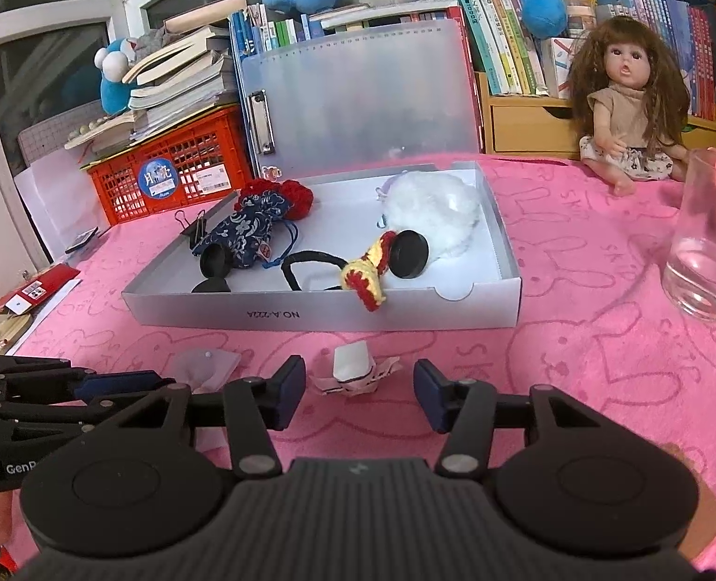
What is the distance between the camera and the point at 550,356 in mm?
165

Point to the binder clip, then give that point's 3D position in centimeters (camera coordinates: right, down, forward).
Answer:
[194, 228], at (-17.6, -6.5, 34.1)

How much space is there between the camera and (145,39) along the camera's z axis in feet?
1.33

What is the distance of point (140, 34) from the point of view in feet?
1.82

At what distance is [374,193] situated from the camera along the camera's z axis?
375 millimetres

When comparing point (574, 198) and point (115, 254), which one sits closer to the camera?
point (574, 198)

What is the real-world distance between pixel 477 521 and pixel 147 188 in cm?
69.8

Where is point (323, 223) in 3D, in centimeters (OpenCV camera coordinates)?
(-3.5, -6.7, 34.4)

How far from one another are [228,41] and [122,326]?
44.8cm

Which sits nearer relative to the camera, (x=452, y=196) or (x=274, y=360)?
(x=274, y=360)

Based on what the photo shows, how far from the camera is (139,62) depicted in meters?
0.39

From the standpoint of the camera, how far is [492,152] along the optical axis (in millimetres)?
449

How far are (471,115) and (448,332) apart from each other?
357 mm

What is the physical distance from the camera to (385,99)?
427 millimetres

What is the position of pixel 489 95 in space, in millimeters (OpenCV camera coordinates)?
(189, -278, 416)

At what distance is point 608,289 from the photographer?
0.20 meters

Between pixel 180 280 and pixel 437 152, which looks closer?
pixel 180 280

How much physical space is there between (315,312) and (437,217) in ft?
0.36
